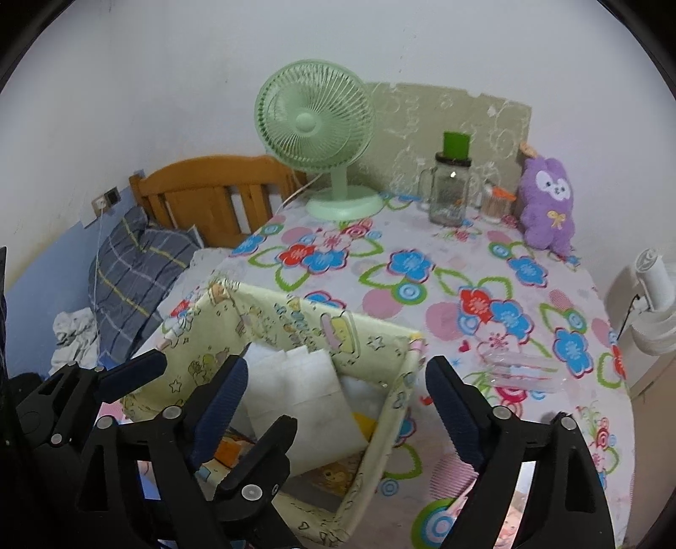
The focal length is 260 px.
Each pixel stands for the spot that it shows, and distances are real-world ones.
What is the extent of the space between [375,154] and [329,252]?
1.050ft

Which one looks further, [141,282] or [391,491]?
[141,282]

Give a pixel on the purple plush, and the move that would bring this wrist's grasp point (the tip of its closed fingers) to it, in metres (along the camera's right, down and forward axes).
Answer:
(547, 203), offset (0.420, -0.208, 0.239)

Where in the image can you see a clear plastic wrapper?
(520, 370)

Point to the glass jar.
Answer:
(450, 194)

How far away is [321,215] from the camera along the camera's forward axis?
536 mm

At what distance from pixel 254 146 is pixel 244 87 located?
0.19 metres

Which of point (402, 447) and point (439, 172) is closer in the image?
point (402, 447)

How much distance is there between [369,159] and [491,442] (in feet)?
2.12

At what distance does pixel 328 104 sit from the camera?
1.096 feet

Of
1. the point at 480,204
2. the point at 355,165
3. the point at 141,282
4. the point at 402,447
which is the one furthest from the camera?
the point at 141,282

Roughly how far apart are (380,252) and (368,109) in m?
0.24

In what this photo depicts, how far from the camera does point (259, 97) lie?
1.164 feet

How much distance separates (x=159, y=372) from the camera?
13.2 centimetres

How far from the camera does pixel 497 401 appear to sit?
216 millimetres

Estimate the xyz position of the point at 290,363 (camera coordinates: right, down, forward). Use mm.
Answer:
(-32, 54, 181)

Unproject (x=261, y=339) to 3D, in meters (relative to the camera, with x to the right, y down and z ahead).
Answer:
(-0.080, 0.054, 0.269)

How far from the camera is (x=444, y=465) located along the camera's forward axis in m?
0.18

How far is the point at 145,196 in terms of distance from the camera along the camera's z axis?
3.084 ft

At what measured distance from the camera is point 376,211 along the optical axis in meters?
0.54
